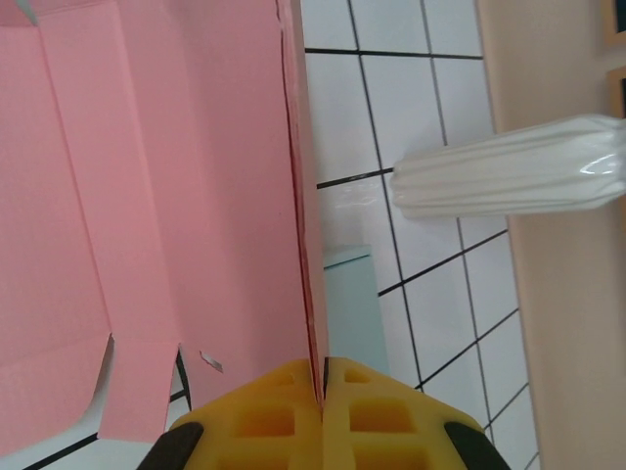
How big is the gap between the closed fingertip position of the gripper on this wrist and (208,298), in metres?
0.105

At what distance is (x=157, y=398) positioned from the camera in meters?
0.200

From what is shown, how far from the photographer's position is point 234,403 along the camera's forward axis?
0.069m

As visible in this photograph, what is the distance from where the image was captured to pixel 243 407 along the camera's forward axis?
6.9 centimetres

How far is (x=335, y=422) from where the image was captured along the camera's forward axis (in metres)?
0.063

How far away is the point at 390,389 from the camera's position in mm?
74

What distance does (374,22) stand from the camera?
0.328 m

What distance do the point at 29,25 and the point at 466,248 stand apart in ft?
1.269

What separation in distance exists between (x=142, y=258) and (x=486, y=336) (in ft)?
1.233

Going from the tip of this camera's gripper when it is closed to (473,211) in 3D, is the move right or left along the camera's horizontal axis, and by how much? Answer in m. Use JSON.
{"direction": "right", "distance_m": 0.118}

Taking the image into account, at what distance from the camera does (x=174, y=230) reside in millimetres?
188

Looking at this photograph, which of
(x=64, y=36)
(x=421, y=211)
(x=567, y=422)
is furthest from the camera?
(x=567, y=422)

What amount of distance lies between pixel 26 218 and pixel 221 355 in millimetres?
114

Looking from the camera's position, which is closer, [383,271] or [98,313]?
[98,313]

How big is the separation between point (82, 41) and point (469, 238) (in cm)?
37.1

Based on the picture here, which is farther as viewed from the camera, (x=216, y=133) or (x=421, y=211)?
(x=421, y=211)

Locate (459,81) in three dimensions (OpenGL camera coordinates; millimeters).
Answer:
(154, 165, -403)

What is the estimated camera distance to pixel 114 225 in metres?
0.198

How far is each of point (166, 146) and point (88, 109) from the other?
4.8cm

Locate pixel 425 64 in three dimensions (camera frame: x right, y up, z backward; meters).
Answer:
(0.109, 0.168, -0.369)

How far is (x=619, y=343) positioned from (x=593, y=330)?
0.026m

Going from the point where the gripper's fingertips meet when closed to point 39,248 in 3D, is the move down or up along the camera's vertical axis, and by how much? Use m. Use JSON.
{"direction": "up", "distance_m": 0.030}

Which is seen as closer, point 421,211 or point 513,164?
point 513,164

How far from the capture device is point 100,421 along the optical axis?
20.0 centimetres

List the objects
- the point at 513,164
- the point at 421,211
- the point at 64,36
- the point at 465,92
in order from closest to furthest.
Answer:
the point at 64,36
the point at 513,164
the point at 421,211
the point at 465,92

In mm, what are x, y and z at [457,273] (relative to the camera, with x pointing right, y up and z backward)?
(149, -35, -396)

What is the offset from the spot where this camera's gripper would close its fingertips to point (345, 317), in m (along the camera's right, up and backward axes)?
(0.019, -0.016, -0.155)
